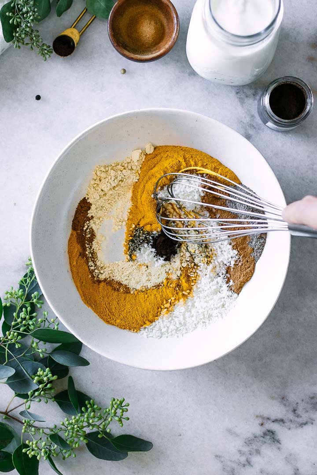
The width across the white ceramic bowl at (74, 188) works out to 23.3 cm.
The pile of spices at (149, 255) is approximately 17.5 cm in width.
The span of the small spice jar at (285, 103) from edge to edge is 4.5 cm.
